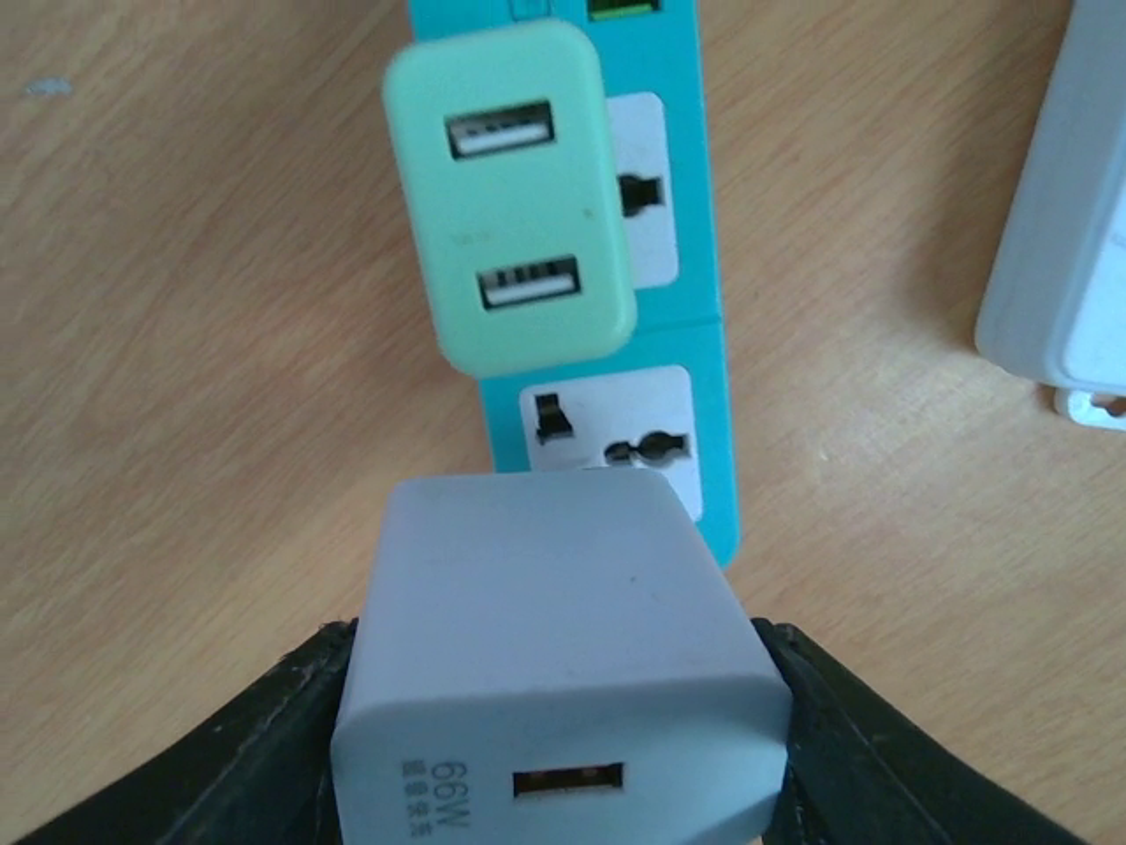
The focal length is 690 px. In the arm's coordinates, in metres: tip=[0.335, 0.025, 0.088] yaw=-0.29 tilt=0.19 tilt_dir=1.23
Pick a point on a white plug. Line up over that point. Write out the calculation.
White plug: pixel (565, 682)
Going straight down, the gripper lands at: (561, 661)
Error right in the picture ≈ 0.000 m
Error up in the picture ≈ 0.013 m (as if seen from straight overhead; perspective puts the point's pixel below the landing spot)
Picture right, in the arm's axes = (cos(yaw), sin(yaw)) = (cos(-0.29), sin(-0.29)) = (0.958, -0.286)
Picture up, in the arm's axes = (-sin(yaw), cos(yaw)) = (0.286, 0.958)
Move = error right × picture right + error up × picture up = 0.000 × (0.958, -0.286) + 0.013 × (0.286, 0.958) = (0.004, 0.012) m
Target = tip + move = (0.335, 0.025) + (0.004, 0.012) = (0.339, 0.037) m
Length of the move = √(0.004² + 0.012²) = 0.013 m
Lined up before moving (within 0.02 m)? 0.013 < 0.02, so yes
